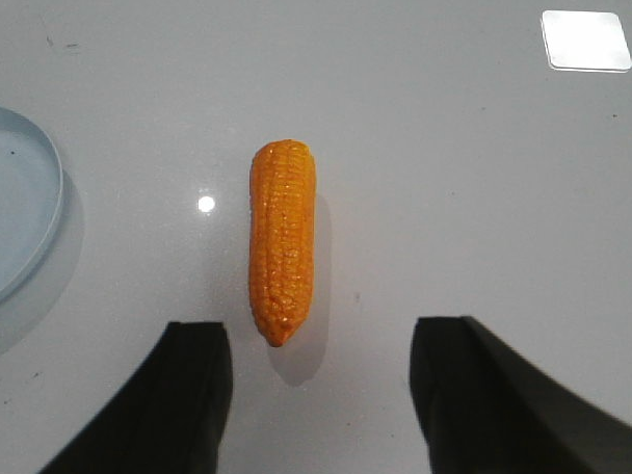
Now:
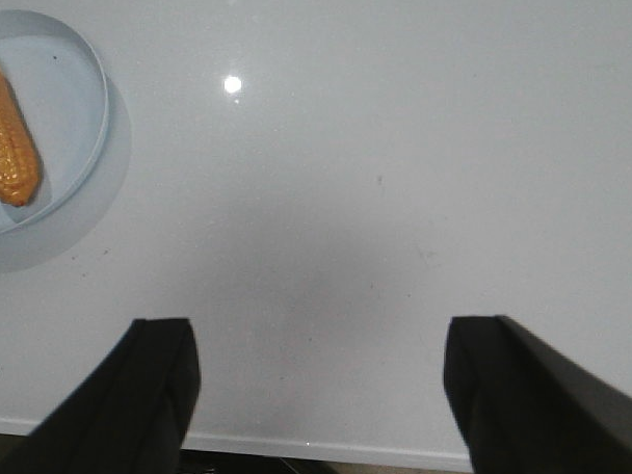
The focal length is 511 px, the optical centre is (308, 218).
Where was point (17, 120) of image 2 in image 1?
out of view
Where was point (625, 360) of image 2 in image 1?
out of view
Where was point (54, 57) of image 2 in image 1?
[12, 152]
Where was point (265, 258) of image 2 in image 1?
hidden
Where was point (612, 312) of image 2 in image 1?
hidden
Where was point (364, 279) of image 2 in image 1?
[337, 412]
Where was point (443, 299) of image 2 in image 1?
hidden
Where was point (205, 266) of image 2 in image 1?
hidden
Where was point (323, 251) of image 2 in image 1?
[291, 376]
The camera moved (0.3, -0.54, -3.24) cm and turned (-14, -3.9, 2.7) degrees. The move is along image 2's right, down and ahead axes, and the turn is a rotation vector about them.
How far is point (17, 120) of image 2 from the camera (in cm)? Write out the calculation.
Same point in image 1: out of view, so can't triangulate
Depth by eye ≈ 37.5 cm
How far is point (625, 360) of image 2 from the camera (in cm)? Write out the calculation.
Same point in image 1: out of view, so can't triangulate
Depth by eye ≈ 32.4 cm
